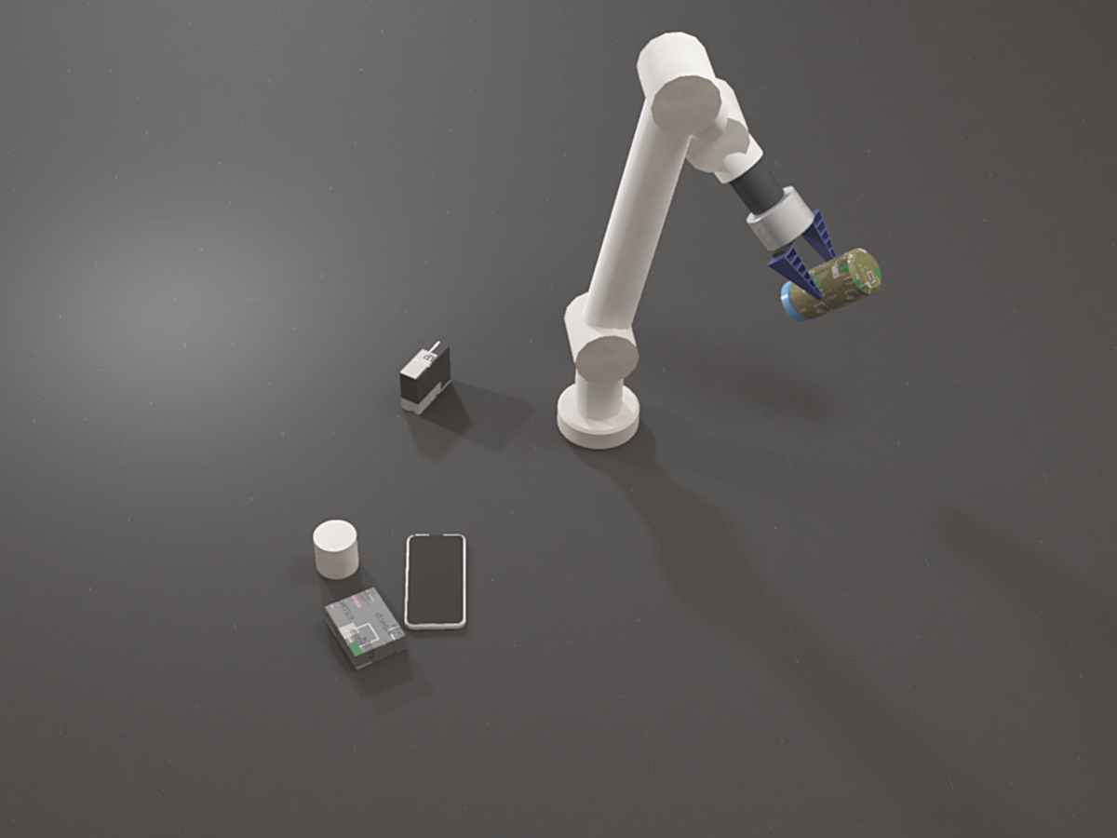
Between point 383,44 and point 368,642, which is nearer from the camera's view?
point 368,642

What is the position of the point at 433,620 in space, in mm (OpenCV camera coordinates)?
(-155, 249, 2291)

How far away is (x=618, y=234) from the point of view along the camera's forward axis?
2.319m

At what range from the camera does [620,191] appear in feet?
7.546

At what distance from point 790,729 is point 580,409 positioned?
1.841 feet

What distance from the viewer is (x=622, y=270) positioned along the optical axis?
7.697 ft

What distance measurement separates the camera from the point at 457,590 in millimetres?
2327

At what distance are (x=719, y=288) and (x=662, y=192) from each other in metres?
0.533

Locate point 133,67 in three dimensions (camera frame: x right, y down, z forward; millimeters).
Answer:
(-733, -606, 3199)

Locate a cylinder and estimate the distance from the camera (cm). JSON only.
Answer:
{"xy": [336, 549], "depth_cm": 231.5}

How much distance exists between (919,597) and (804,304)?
1.360ft

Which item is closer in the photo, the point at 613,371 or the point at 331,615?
the point at 331,615

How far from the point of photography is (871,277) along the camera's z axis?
2.410m

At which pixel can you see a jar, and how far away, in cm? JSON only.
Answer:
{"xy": [834, 286], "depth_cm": 241.3}

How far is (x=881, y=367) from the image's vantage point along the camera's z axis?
2.659 metres

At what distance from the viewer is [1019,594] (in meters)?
2.347

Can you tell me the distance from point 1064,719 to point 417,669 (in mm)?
775

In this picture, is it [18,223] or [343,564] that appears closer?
[343,564]

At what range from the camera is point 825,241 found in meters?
2.462
